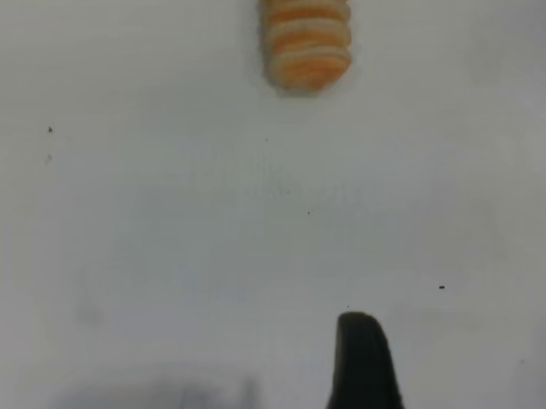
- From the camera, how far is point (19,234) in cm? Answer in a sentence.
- The estimated depth of point (19,234) from the camera is 44.9 cm.
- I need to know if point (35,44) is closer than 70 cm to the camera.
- yes
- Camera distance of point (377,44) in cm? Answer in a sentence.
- The estimated depth of point (377,44) from the camera is 52.0 cm.
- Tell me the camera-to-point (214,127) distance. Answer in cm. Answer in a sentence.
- Point (214,127) sits 48.6 cm from the camera.
